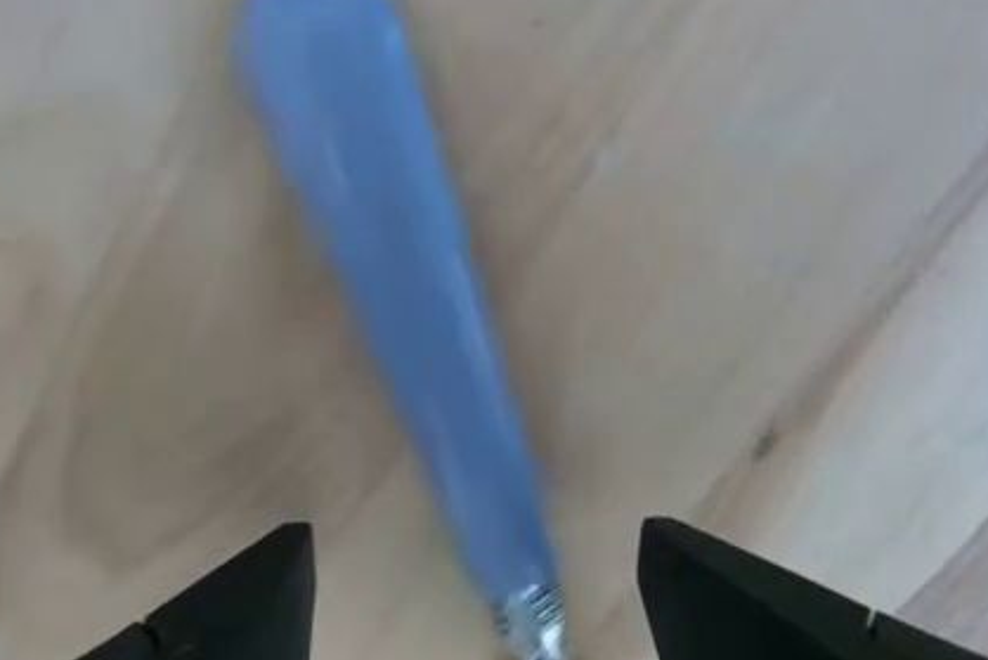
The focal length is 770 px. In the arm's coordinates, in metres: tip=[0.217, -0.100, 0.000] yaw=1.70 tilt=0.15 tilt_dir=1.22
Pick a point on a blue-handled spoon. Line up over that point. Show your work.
Blue-handled spoon: pixel (431, 453)
Spot straight below the gripper: (461, 517)
Offset right in the picture ≈ -0.005 m
Offset up in the picture ≈ 0.012 m
Picture right, in the arm's axes = (cos(yaw), sin(yaw)) = (cos(1.70), sin(1.70)) = (-0.129, 0.992)
Picture up, in the arm's axes = (-sin(yaw), cos(yaw)) = (-0.992, -0.129)
Move = offset right · picture right + offset up · picture up = -0.005 · (-0.129, 0.992) + 0.012 · (-0.992, -0.129) = (-0.011, -0.007) m
Target = tip + move = (0.217, -0.100) + (-0.011, -0.007) = (0.206, -0.107) m
Distance to move = √((-0.011)² + (-0.007)²) = 0.013 m
Lined up to begin with (within 0.02 m)? 0.013 < 0.02, so yes
